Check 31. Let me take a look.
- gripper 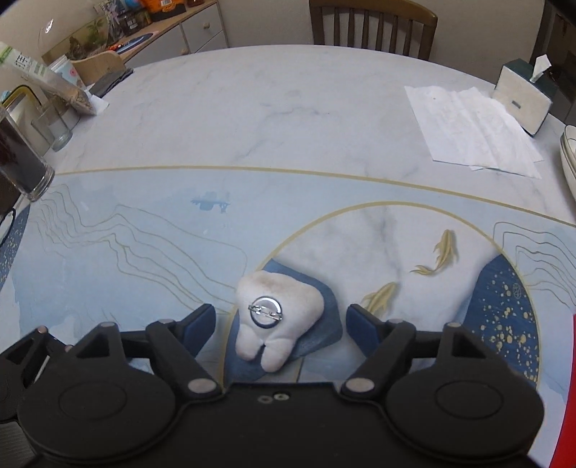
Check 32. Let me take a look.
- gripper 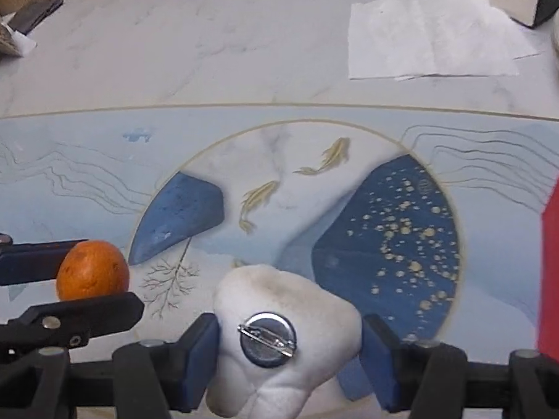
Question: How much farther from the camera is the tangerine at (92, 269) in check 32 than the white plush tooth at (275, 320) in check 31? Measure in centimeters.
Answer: 3.1 cm.

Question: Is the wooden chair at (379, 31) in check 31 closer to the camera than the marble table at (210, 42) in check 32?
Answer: No.

